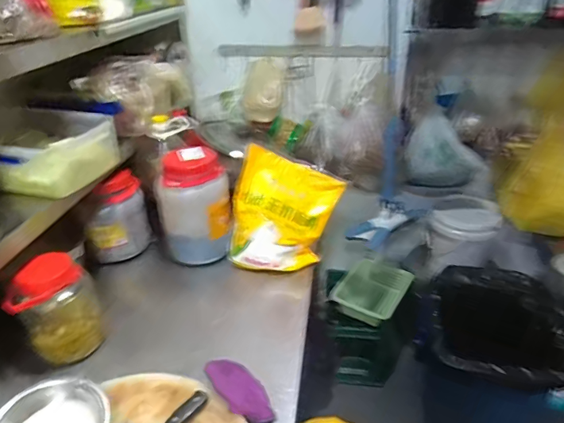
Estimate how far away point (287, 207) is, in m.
1.042
